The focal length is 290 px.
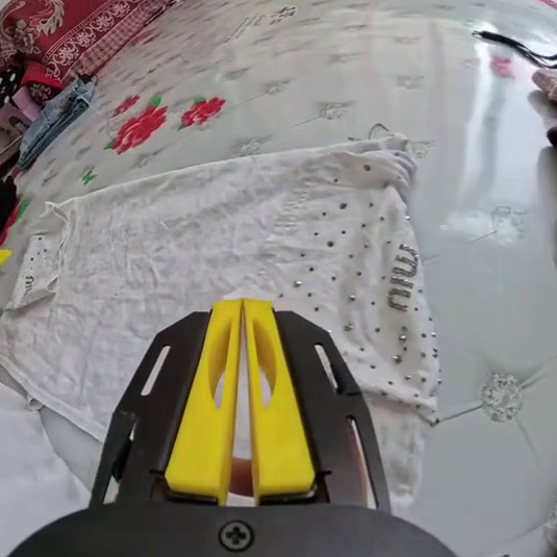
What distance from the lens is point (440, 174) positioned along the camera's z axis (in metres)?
0.310

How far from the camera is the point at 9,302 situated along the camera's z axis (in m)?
0.458

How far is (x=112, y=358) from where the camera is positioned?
0.325m

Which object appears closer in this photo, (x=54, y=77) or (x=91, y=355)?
(x=91, y=355)

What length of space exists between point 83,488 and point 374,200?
0.494 meters

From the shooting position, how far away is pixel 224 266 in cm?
32.9

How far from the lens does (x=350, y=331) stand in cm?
26.3

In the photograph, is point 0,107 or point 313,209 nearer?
point 313,209

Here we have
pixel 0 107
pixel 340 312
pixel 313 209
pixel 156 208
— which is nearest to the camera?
pixel 340 312

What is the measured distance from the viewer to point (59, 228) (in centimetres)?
53.5

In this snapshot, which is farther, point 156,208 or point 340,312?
point 156,208

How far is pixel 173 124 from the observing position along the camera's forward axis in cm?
54.3

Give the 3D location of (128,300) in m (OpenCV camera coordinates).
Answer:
(-0.200, 0.027, 0.357)

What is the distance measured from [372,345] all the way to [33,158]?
1.347m

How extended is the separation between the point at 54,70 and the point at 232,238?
5.031ft

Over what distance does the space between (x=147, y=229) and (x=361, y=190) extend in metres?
0.303

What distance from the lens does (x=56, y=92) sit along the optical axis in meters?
1.002

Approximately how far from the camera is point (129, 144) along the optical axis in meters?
0.579

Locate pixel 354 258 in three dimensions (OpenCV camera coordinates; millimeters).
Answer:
(77, -20, 293)

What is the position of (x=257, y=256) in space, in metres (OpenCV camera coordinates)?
(-0.022, -0.024, 0.322)

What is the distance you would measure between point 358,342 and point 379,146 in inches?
9.64

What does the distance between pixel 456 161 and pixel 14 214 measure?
117.6 centimetres

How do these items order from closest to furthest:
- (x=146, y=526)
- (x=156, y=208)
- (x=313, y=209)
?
(x=146, y=526)
(x=313, y=209)
(x=156, y=208)
